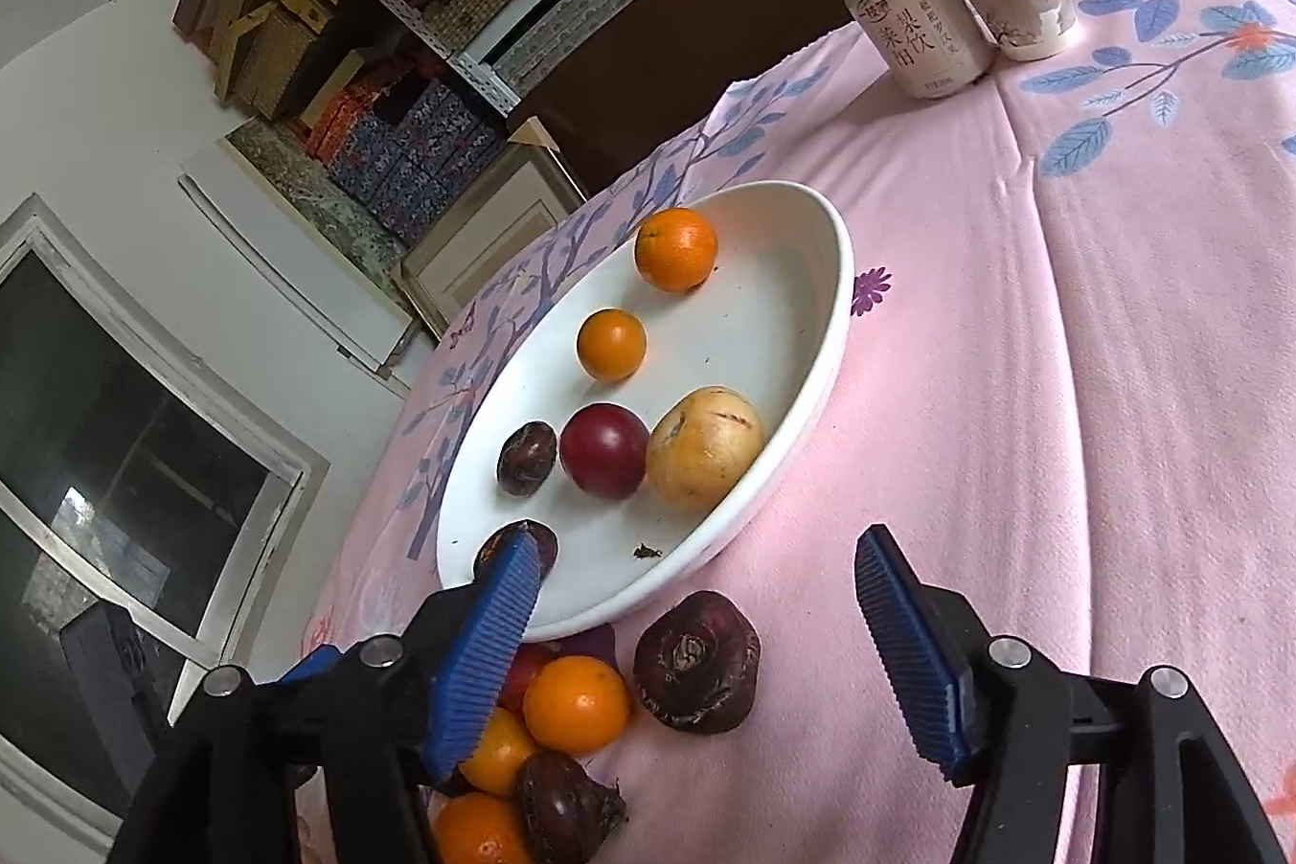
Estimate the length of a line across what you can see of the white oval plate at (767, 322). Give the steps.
Real size ≈ 19.9 cm
Edge pixels: (559, 543), (803, 186)
Apparent size = √((803 − 559)² + (543 − 186)²) = 432 px
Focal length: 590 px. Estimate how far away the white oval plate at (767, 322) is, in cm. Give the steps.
Distance from the camera = focal length × real size / apparent size = 590 × 19.9 / 432 = 27.2 cm
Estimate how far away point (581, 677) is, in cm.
17.4
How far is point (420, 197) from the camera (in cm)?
142.6
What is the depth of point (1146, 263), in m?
0.144
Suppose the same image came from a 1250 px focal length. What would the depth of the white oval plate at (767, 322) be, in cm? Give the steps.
Distance from the camera = focal length × real size / apparent size = 1250 × 19.9 / 432 = 57.6 cm
